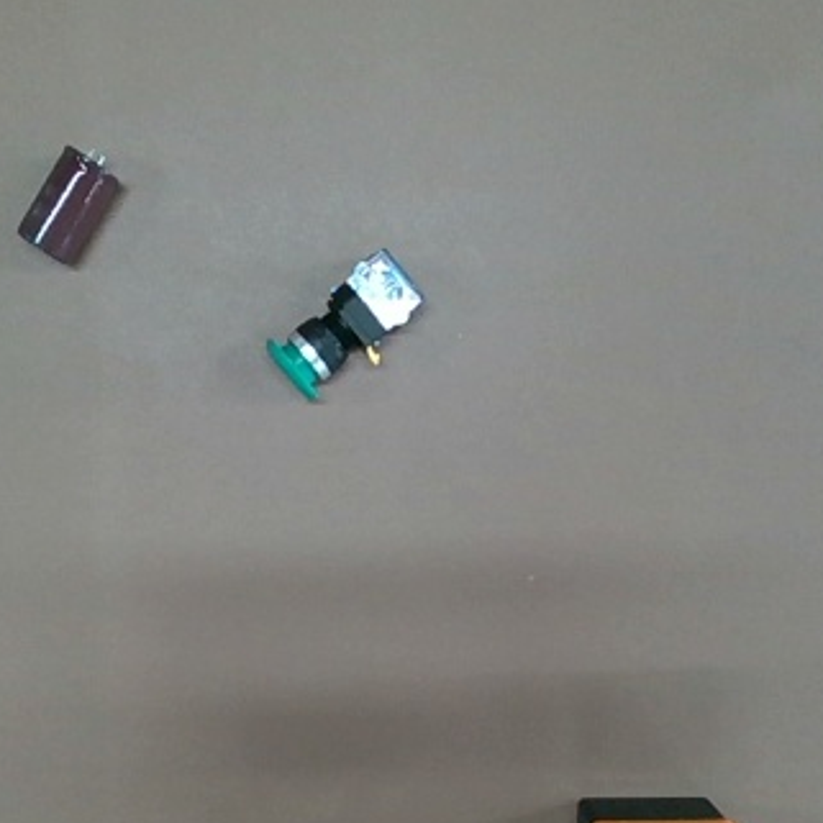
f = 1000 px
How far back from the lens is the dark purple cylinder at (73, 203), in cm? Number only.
49.2

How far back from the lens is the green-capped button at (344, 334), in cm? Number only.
50.1

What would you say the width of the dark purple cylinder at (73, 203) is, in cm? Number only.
3.3

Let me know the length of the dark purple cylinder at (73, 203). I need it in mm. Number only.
53

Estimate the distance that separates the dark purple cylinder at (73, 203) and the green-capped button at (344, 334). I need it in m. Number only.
0.150

